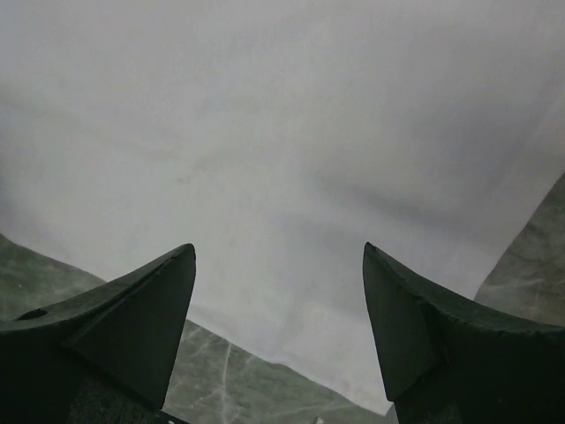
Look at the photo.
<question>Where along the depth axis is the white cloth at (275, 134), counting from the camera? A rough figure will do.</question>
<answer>Roughly 218 mm.</answer>
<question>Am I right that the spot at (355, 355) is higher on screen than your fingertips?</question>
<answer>No.</answer>
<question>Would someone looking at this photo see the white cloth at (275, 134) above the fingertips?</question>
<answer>Yes.</answer>
